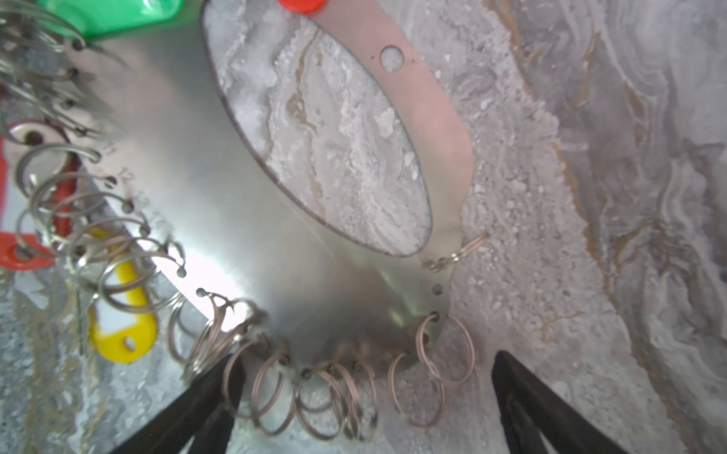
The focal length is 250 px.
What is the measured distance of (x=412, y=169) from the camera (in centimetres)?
9.9

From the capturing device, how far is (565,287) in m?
0.103

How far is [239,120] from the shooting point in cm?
9.5

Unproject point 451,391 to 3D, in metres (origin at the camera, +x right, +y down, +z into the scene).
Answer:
(0.035, 0.064, 0.103)

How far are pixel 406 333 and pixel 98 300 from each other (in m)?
0.117

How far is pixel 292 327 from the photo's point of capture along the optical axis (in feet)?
0.324

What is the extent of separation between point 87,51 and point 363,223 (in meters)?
0.115

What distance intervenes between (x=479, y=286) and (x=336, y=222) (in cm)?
6.1

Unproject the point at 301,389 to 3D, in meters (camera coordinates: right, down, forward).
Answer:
(-0.025, 0.062, 0.100)

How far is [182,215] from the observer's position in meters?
0.095

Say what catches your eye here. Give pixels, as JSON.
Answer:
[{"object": "keyring", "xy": [188, 165]}]

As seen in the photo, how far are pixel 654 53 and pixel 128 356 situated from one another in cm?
23.2

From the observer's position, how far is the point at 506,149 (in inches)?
3.94

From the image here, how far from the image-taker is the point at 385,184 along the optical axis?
0.323 feet

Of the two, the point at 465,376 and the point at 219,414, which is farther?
the point at 465,376

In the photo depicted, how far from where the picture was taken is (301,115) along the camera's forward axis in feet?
0.314
